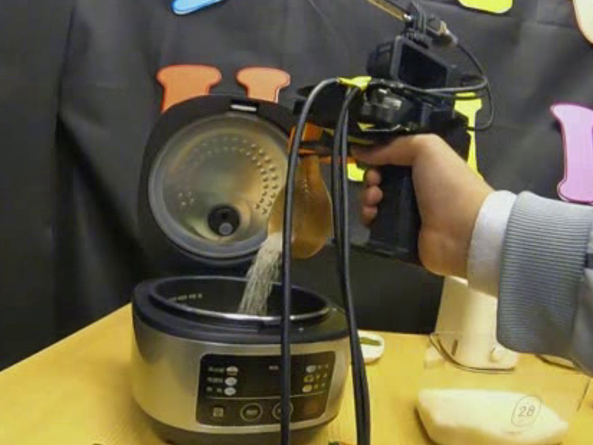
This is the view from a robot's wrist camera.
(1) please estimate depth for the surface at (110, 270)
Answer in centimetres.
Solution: 106.2 centimeters.
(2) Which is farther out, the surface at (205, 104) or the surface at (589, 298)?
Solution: The surface at (205, 104).
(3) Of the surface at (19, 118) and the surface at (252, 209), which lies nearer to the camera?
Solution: The surface at (252, 209).
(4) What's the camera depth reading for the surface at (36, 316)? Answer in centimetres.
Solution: 98.0 centimeters.
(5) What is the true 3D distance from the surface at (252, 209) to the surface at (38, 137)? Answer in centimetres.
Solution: 70.4 centimeters.
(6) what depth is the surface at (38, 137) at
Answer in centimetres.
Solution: 96.2 centimeters.
